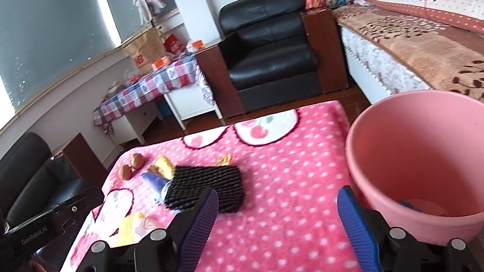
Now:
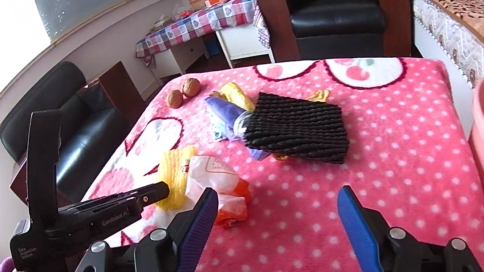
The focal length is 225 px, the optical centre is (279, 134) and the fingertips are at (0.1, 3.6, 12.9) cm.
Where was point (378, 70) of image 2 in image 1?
[275, 126]
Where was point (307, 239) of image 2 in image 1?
[214, 269]
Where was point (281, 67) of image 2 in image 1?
[201, 136]
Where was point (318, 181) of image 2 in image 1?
[222, 227]
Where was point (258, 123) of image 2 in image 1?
[173, 191]
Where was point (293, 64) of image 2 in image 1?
[211, 132]
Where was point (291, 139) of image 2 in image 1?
[195, 200]
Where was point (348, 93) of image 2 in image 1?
[249, 152]
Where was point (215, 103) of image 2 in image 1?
[148, 177]
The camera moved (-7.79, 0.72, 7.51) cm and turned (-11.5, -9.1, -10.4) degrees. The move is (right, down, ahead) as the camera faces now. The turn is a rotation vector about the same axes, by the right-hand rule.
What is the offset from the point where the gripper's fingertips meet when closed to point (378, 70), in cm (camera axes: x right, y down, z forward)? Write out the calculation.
In image 1: (275, 126)
Lens distortion: too large to triangulate
Estimated depth ≈ 28.7 cm
Right of the camera ≈ 14.0 cm
Down from the camera ≈ -9.0 cm
From the fingertips = (right, down, depth) - fingertips = (14.0, -9.0, 28.7) - (0.1, 3.6, 12.9) = (13.9, -12.6, 15.8) cm
Would closing now pinch that exact spot? no
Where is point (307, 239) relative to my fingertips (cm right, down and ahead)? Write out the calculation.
In image 1: (214, 269)
Lens distortion: too large to triangulate
Estimated depth ≈ 15.9 cm
Right of the camera ≈ 2.2 cm
Down from the camera ≈ 8.2 cm
From the fingertips = (right, down, depth) - fingertips = (2.2, 8.2, 15.9) - (0.1, 3.6, 12.9) = (2.1, 4.6, 3.0) cm
Would closing now pinch that exact spot? no
